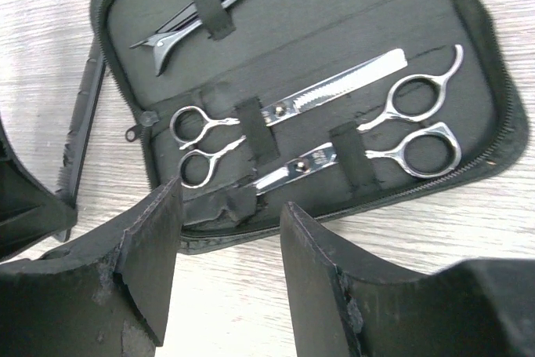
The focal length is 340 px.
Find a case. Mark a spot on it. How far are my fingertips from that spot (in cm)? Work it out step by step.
Where the fingertips would meet: pixel (226, 208), depth ≈ 14.9 cm
Case: pixel (303, 29), depth ≈ 20.5 cm
Ahead = object depth - fingertip depth = 20.5 - 14.9 = 5.6 cm
Right of the fingertips ≈ 4.6 cm
Down from the fingertips ≈ -10.2 cm
Total distance = √(ahead² + right² + down²) = √(5.6² + 4.6² + (-10.2)²) = 12.5 cm
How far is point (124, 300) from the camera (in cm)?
7.8
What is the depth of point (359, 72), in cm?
19.0
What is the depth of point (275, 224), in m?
0.195
